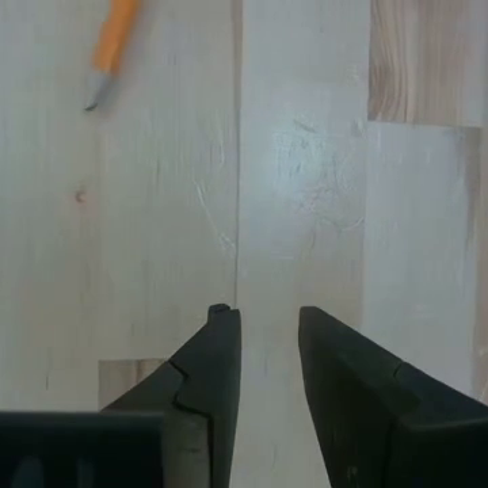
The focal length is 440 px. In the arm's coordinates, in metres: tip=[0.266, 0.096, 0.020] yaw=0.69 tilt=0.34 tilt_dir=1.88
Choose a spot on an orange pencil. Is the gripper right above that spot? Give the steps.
Orange pencil: pixel (117, 26)
Where the gripper would land: (248, 298)
Offset right in the image ≈ -0.041 m
Offset up in the image ≈ 0.083 m
Image right, in the arm's axes = (cos(yaw), sin(yaw)) = (cos(0.69), sin(0.69)) = (0.771, 0.637)
Image up, in the arm's axes = (-sin(yaw), cos(yaw)) = (-0.637, 0.771)
Move = offset right × image right + offset up × image up = -0.041 × (0.771, 0.637) + 0.083 × (-0.637, 0.771) = (-0.084, 0.038) m
Target = tip + move = (0.266, 0.096) + (-0.084, 0.038) = (0.182, 0.134) m
Distance to move = √((-0.084)² + 0.038²) = 0.092 m
Lined up (within 0.02 m)? 0.092 ≥ 0.02, so no
